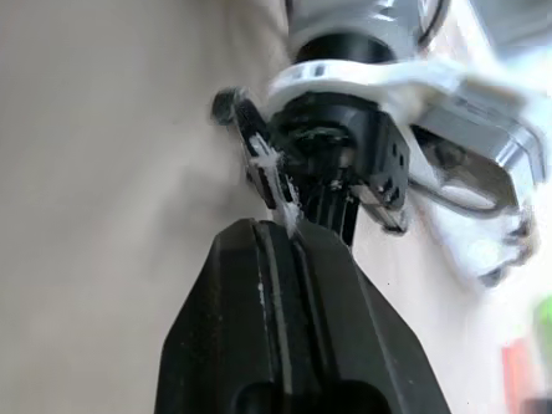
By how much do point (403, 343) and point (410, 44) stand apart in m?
0.216

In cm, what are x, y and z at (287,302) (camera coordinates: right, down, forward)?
(0.1, 1.3, 6.8)

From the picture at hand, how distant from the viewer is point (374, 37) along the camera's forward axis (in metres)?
0.243

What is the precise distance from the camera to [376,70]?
0.206 meters

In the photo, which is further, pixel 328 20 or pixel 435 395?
pixel 328 20

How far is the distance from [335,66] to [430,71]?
3.9cm

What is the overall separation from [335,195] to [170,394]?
5.77 inches

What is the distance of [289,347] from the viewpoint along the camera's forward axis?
0.203 feet

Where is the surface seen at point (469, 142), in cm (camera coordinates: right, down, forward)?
(7.4, -2.5, 19.5)

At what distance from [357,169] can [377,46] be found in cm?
7.7

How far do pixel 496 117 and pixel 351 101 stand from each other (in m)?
0.055

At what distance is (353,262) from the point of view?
76mm

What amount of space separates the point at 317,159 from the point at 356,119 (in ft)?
0.075

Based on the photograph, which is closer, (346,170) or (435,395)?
(435,395)

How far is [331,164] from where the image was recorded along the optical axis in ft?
0.664

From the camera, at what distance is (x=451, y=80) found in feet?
0.644

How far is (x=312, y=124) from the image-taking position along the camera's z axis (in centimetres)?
20.7

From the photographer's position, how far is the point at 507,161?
187mm

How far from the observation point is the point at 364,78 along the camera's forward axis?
20.5 cm

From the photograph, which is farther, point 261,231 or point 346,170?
point 346,170

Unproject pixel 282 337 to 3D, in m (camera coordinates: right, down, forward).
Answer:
(0.001, 0.016, 0.062)
